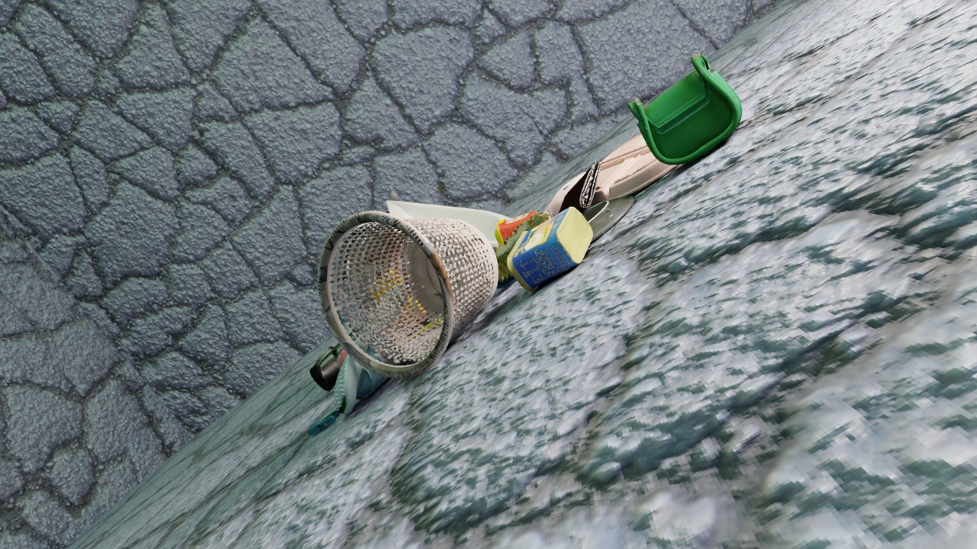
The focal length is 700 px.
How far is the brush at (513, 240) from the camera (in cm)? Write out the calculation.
Opposite edges: (539, 212), (498, 288)
True span parallel to the image plane ≈ 13.6 cm
Apparent span = √((539 - 498)² + (288 - 212)²) = 86 px
Distance = focal length · true span / apparent span = 700 · 13.6 / 86 = 110.7 cm
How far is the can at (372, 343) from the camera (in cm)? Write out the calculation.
Opposite edges: (340, 338), (409, 340)
True span parallel to the image plane ≈ 12.6 cm
Apparent span = √((409 - 340)² + (340 - 338)²) = 69 px
Distance = focal length · true span / apparent span = 700 · 12.6 / 69 = 127.8 cm
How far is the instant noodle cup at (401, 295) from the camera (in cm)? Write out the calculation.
Opposite edges: (413, 251), (414, 338)
True span parallel to the image plane ≈ 17.1 cm
Apparent span = √((414 - 413)² + (338 - 251)²) = 87 px
Distance = focal length · true span / apparent span = 700 · 17.1 / 87 = 137.6 cm
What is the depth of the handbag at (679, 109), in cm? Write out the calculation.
Opposite edges: (647, 146), (729, 85)
True span parallel to the image plane ≈ 14.0 cm
Apparent span = √((729 - 647)² + (146 - 85)²) = 102 px
Distance = focal length · true span / apparent span = 700 · 14.0 / 102 = 96.1 cm
